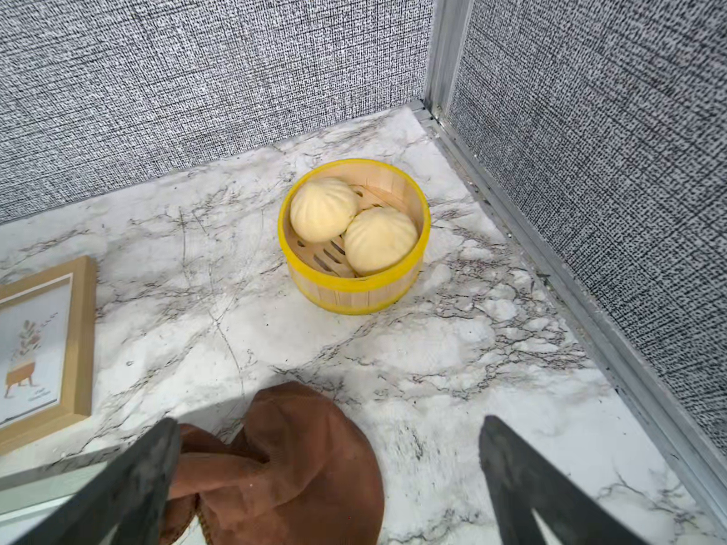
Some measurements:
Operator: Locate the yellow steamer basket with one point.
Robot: [352, 293]
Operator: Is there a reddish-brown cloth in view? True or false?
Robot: True
